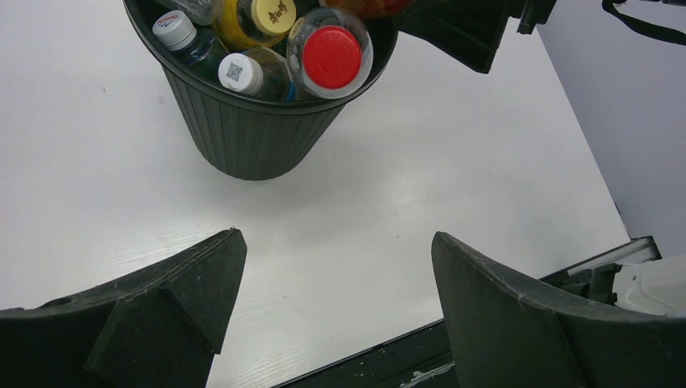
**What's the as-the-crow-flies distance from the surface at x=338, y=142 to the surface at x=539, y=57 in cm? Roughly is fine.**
55

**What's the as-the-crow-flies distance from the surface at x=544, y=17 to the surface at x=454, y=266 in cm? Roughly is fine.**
20

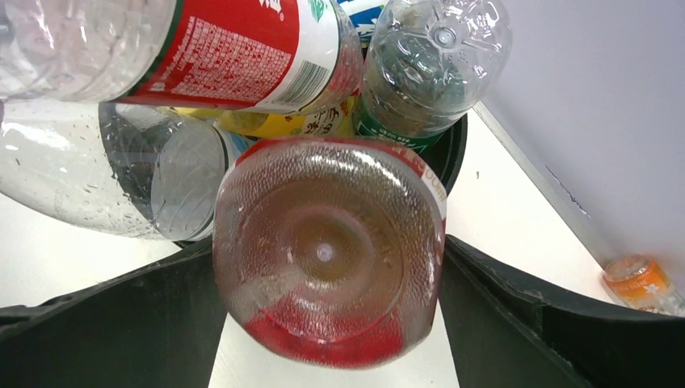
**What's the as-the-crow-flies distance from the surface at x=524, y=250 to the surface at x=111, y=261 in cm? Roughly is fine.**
57

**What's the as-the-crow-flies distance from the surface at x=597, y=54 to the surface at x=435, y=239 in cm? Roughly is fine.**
45

